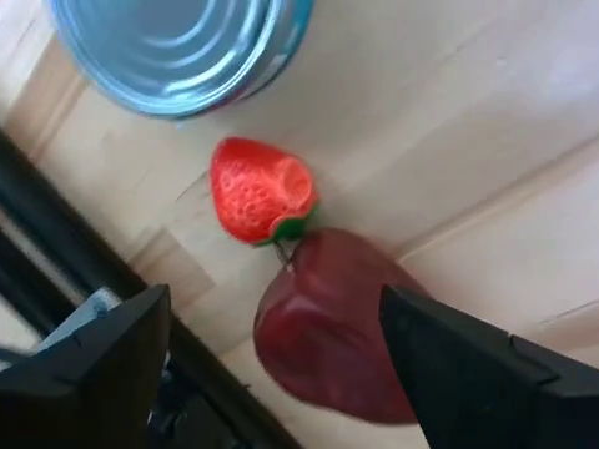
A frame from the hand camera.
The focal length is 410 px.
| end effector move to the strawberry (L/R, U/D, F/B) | 0.003m to the left, then 0.020m up, then 0.055m forward |
